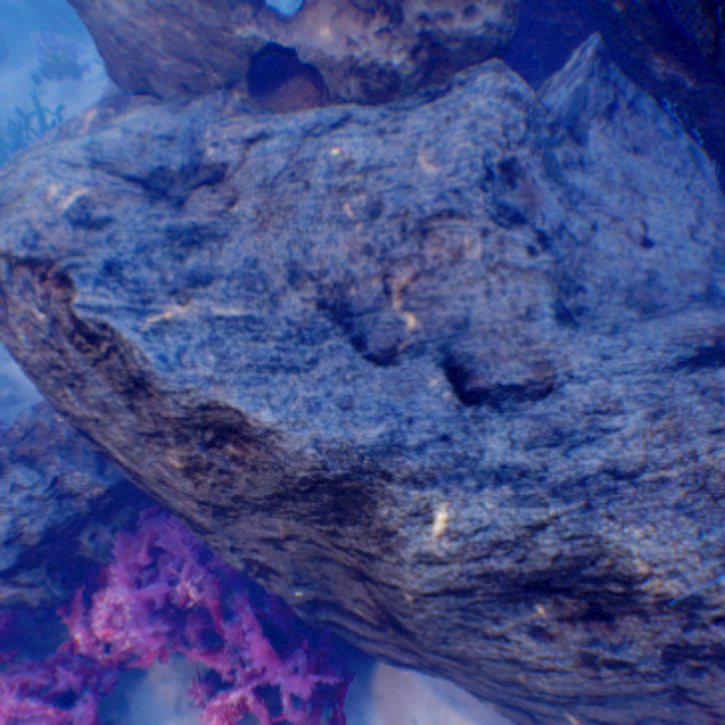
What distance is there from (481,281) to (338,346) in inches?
40.0

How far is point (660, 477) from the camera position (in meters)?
3.61

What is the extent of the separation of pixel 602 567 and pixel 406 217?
2.45 meters

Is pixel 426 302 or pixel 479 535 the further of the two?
pixel 426 302

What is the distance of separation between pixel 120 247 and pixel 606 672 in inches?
162

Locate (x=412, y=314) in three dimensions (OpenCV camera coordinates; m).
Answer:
(0.28, -0.27, 4.14)

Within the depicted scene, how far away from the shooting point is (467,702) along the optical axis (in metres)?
5.69

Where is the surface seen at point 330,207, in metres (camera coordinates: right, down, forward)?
(-0.25, -1.00, 4.46)

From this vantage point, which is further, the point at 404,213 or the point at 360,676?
the point at 360,676

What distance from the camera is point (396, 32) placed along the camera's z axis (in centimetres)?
479

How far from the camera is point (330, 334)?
3.97 m

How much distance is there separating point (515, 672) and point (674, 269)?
304cm

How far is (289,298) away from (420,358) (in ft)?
3.00

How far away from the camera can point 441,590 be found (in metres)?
3.74

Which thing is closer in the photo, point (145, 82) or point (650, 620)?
point (650, 620)

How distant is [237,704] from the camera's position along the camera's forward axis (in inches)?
187

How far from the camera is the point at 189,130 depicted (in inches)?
199

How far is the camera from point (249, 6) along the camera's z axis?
16.8 ft

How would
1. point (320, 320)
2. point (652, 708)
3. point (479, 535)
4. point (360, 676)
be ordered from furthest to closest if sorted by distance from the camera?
point (360, 676)
point (652, 708)
point (320, 320)
point (479, 535)

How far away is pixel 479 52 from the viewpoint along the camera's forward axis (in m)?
4.74

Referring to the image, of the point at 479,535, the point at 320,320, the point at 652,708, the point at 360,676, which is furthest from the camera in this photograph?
the point at 360,676

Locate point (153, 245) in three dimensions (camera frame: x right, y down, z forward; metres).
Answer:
(-1.41, -0.76, 4.24)

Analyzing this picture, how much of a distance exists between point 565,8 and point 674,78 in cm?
127
